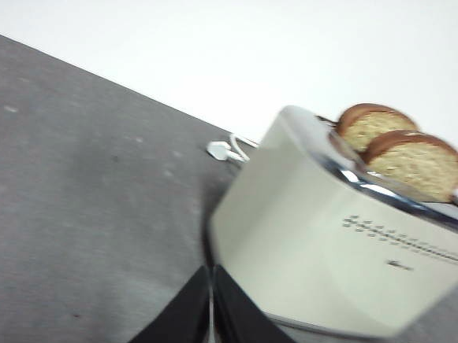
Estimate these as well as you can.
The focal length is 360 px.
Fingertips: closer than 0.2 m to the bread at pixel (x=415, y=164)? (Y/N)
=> N
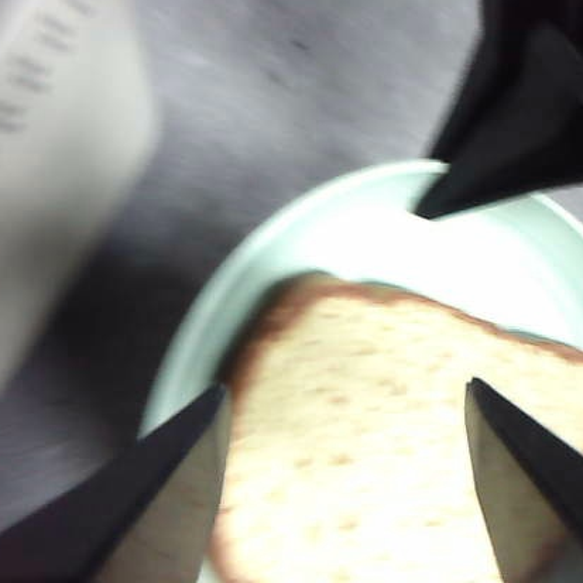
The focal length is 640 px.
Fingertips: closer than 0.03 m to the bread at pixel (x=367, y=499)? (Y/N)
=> N
